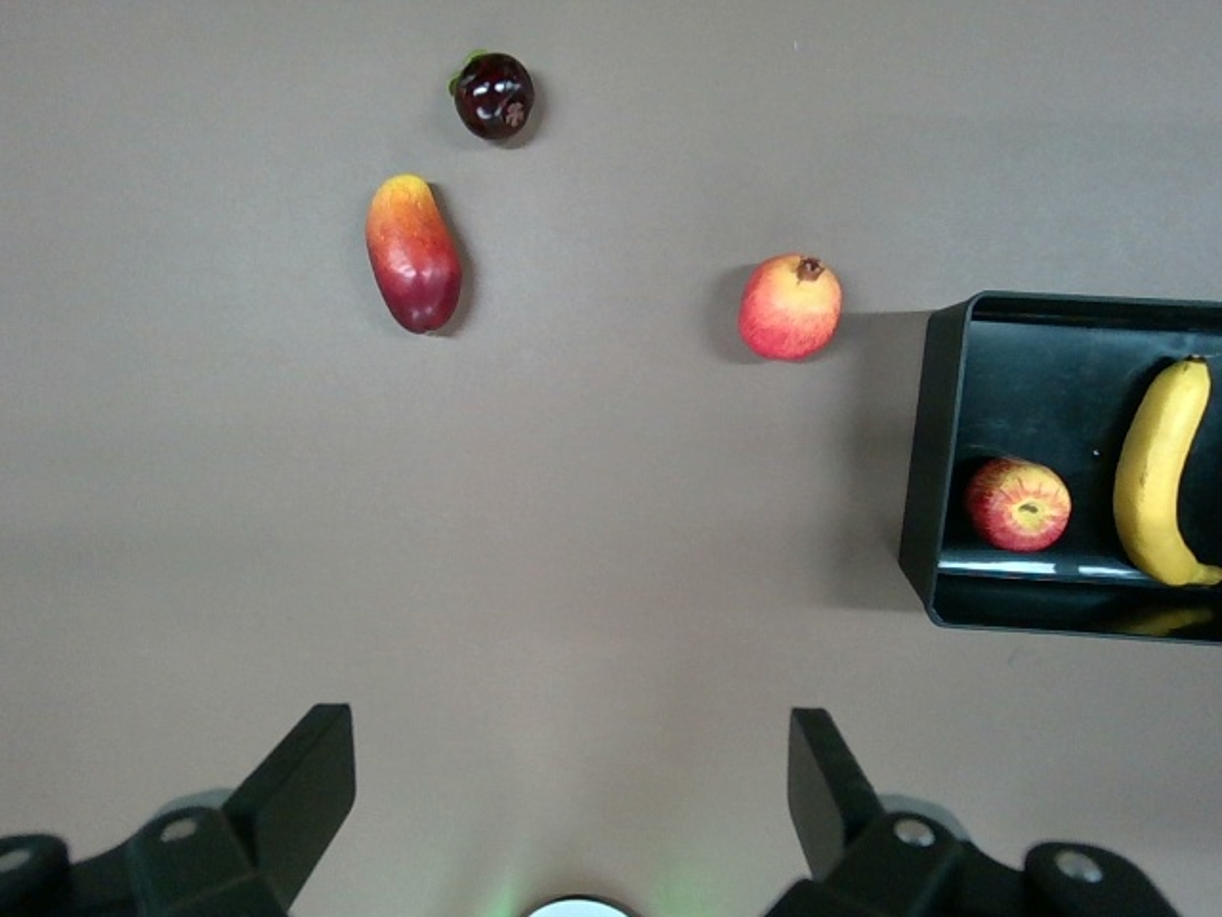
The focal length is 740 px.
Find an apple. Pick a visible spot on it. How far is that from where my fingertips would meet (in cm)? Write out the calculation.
Where the fingertips would meet: pixel (570, 746), depth: about 16.4 cm
Apple: pixel (1018, 505), depth: about 55.8 cm
Ahead = object depth - fingertip depth = 55.8 - 16.4 = 39.4 cm
Right of the fingertips: about 31.5 cm
Down from the fingertips: about -3.3 cm
Distance = sqrt(ahead^2 + right^2 + down^2) = sqrt(39.4^2 + 31.5^2 + (-3.3)^2) = 50.6 cm
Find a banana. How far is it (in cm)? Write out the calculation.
Location: (1165, 472)
Edges: (1159, 373), (1169, 585)
Size in the image = sqrt((1169 - 1159)^2 + (585 - 373)^2) = 212 px
Actual size: about 17.1 cm
Distance = focal length * actual size / size in the image = 740 * 17.1 / 212 = 59.7 cm
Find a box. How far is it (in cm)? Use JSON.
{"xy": [923, 459], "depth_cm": 58.4}
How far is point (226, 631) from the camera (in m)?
0.69
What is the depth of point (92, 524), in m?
0.68
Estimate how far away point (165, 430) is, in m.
0.66
